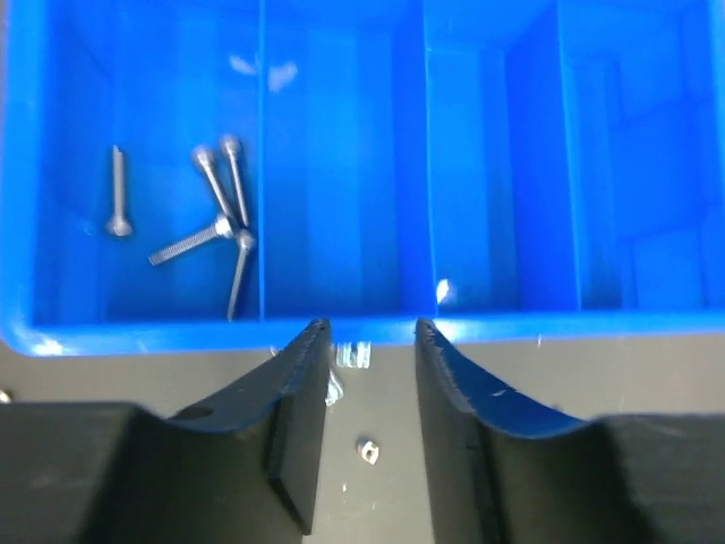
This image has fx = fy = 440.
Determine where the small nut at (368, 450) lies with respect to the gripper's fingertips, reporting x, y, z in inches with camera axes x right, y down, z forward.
(0.0, 3.4, 4.4)
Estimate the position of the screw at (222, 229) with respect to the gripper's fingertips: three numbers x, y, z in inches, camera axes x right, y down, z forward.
(-3.1, -1.7, 3.5)
